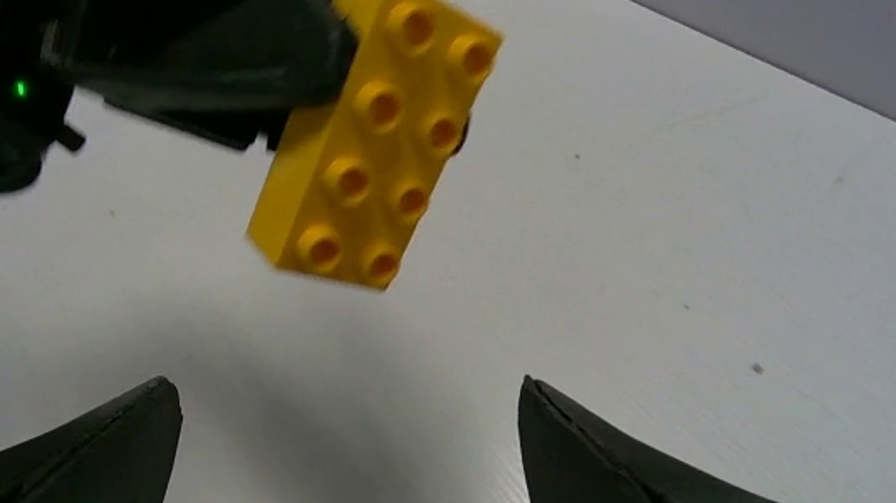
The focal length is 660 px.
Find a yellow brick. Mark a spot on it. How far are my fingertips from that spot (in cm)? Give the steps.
Where the fingertips would meet: at (348, 394), depth: about 14.9 cm
Yellow brick: at (359, 161), depth: about 13.6 cm
Ahead = object depth - fingertip depth = 13.6 - 14.9 = -1.3 cm
Right of the fingertips: about 0.3 cm
Down from the fingertips: about -5.0 cm
Distance = sqrt(ahead^2 + right^2 + down^2) = sqrt((-1.3)^2 + 0.3^2 + (-5.0)^2) = 5.2 cm
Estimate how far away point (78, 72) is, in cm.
16.2
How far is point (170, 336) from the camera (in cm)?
50.4
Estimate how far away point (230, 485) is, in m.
0.423
